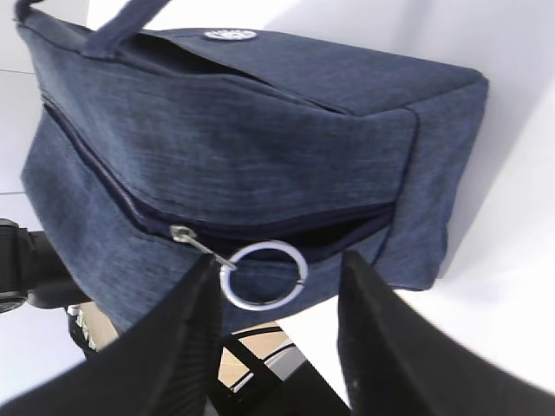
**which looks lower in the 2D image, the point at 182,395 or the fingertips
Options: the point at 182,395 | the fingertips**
the point at 182,395

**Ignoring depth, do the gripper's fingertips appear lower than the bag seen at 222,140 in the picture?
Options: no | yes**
yes

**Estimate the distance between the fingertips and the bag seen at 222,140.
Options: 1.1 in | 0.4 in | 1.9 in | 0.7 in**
1.9 in

